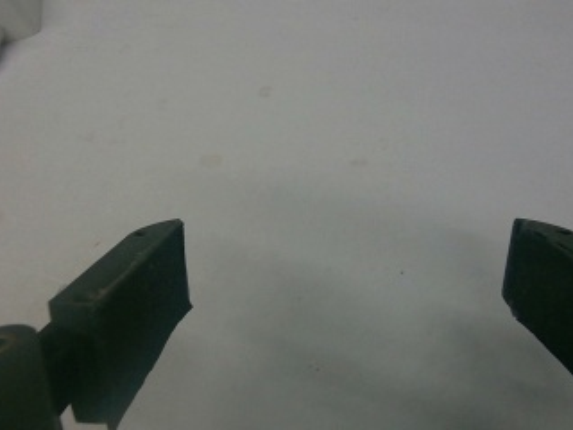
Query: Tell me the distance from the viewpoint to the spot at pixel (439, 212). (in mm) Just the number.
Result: 128
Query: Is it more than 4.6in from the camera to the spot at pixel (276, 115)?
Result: Yes.
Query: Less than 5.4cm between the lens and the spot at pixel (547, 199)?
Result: No.
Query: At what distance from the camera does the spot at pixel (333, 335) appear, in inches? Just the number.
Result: 4
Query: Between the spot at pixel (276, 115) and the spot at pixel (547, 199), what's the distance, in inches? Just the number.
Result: 4
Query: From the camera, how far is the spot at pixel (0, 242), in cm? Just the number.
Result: 15
